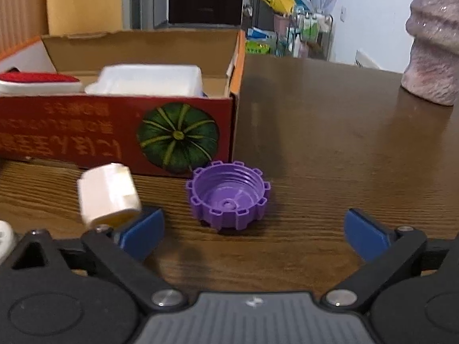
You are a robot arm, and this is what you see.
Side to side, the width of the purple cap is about 2.0 in.
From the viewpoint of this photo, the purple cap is 7.7 in away.
